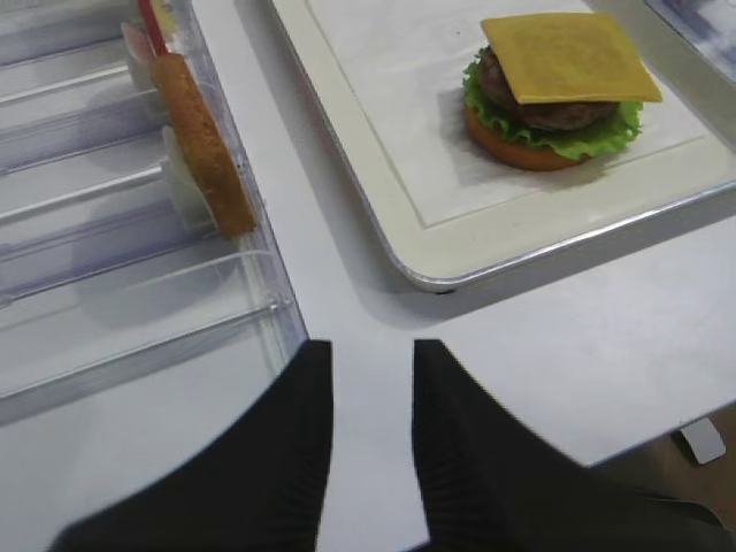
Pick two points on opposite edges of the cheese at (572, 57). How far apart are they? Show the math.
True size ≈ 8.9 cm
Edge pixels: (498, 59), (641, 57)
Size in the image = √((641 − 498)² + (59 − 57)²) = 143 px
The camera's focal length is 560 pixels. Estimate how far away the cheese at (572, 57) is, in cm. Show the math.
Distance = focal length × true size / size in the image = 560 × 8.9 / 143 = 34.9 cm
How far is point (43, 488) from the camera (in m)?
0.260
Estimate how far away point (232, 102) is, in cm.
39.7
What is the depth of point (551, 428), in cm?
27.0
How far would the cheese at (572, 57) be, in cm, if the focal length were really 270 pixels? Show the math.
Distance = focal length × true size / size in the image = 270 × 8.9 / 143 = 16.8 cm
